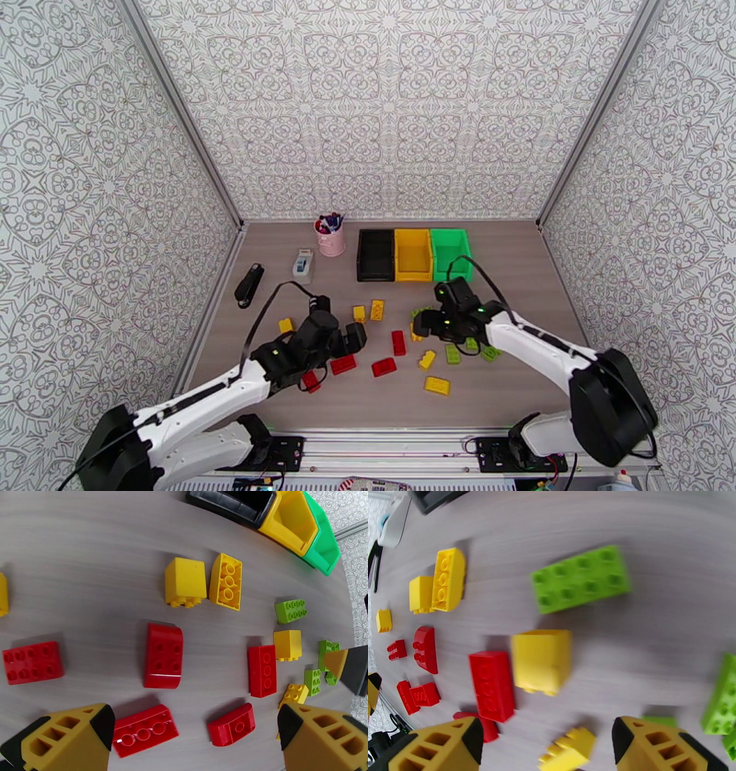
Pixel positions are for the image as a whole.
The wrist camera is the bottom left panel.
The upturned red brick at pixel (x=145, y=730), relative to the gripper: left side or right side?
Left
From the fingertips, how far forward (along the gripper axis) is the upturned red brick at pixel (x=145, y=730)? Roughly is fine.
4 cm
